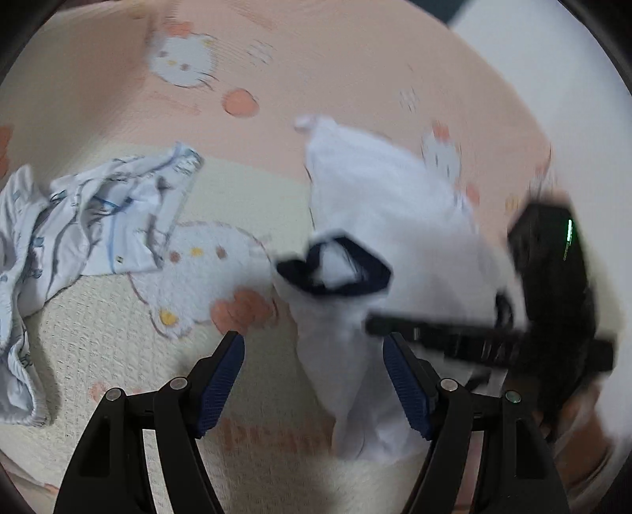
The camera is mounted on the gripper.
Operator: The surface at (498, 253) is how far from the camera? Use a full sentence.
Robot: Relative to the camera, the surface at (498, 253) sits at a depth of 42.5 centimeters.
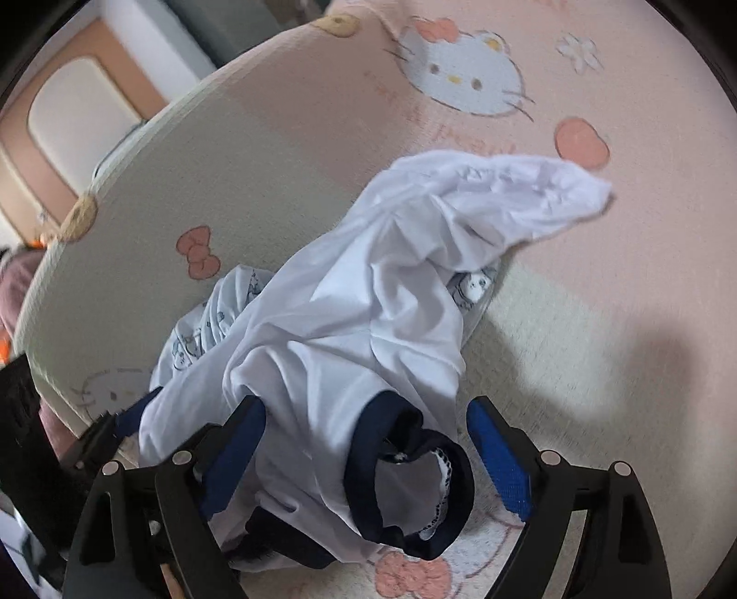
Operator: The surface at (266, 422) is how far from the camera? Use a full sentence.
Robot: Relative to the camera, the surface at (266, 422) sits at a depth of 11.0 centimeters.
